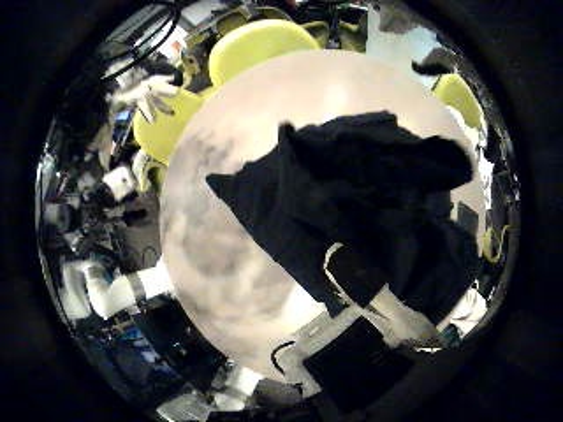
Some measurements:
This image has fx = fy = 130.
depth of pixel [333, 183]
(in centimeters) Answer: About 16 centimeters
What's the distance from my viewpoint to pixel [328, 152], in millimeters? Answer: About 159 millimeters
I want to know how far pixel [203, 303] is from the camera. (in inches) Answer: About 9 inches
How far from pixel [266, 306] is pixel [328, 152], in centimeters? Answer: About 26 centimeters
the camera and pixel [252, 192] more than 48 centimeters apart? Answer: No
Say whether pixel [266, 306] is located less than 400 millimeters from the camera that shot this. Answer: Yes
